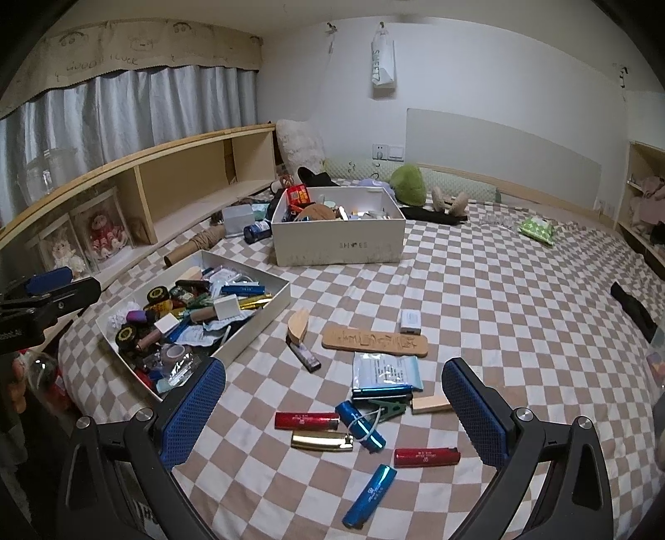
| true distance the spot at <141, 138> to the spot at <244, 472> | 1124 mm |
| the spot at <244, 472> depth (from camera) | 222 mm |
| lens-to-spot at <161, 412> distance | 63 mm |
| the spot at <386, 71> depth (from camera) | 855 mm |
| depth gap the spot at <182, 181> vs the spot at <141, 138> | 218 mm |
